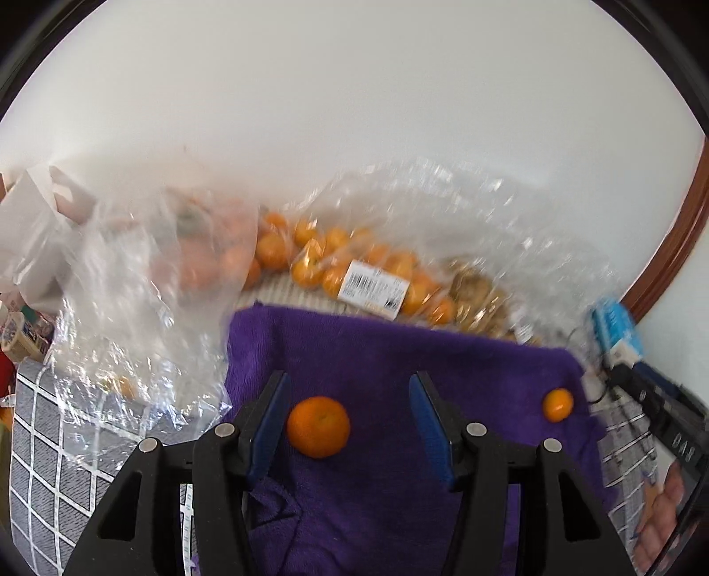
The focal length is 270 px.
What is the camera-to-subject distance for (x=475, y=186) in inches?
8.73

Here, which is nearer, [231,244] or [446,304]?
[231,244]

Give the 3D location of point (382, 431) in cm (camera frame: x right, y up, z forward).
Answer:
(2.3, -9.0, 18.1)

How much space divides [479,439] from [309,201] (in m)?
0.238

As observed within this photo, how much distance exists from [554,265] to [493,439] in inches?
12.09

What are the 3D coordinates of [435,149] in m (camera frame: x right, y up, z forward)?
(0.094, 0.174, 0.255)

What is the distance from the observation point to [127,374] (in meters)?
0.146

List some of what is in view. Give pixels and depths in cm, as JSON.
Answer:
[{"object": "tangerine", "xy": [318, 427], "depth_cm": 15.1}, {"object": "purple towel", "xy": [390, 355], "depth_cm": 21.4}]

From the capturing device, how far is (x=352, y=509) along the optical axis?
0.139 m

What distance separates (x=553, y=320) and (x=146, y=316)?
461 millimetres

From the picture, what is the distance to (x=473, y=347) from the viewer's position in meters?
0.222

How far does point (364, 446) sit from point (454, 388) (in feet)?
0.319

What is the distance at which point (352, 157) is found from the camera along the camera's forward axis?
26.6 cm

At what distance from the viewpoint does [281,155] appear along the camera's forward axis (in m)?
0.263

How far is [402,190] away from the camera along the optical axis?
235mm

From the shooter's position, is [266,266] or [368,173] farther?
[266,266]

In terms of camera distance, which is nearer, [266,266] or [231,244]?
[231,244]

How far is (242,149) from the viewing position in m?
0.255
